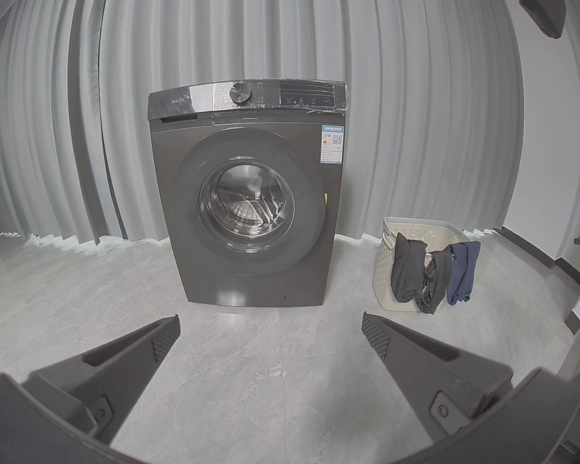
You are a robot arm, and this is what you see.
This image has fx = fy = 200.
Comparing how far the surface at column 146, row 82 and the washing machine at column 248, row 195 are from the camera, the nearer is the washing machine at column 248, row 195.
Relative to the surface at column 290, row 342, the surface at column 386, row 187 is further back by 0.525 metres.
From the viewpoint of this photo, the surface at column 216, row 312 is 0.764 metres away.
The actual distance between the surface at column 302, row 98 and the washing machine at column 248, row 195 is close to 0.341 metres.
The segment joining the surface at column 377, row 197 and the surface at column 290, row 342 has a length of 1.037 metres.
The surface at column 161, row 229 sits 1.187 metres from the camera.
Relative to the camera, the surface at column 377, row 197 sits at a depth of 1.255 metres.
